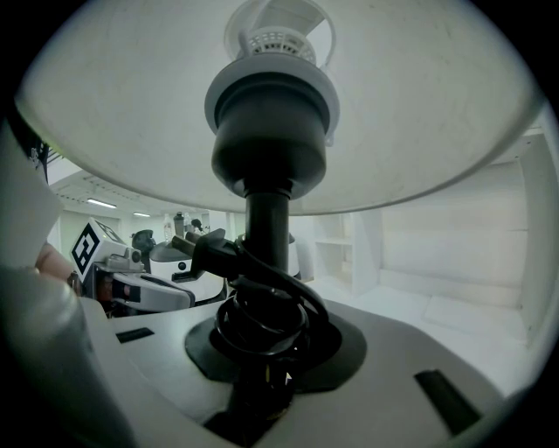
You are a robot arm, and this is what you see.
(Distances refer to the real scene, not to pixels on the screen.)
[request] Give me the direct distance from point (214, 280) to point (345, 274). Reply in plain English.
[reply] About 88.1 centimeters apart.
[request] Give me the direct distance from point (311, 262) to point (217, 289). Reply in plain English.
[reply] About 78.5 centimeters apart.
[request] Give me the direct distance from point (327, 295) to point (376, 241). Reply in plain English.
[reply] About 36.1 centimeters apart.
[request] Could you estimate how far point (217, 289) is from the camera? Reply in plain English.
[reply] Depth: 83.8 centimeters.
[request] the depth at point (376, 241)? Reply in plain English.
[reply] I'd say 57.2 centimeters.
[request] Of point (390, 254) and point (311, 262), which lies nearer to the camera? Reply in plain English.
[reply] Pretty sure it's point (390, 254).
